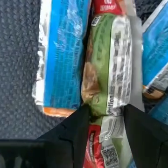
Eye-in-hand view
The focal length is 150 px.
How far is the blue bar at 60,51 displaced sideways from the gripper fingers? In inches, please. left: 1.2 inches
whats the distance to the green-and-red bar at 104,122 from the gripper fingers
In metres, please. 0.014 metres
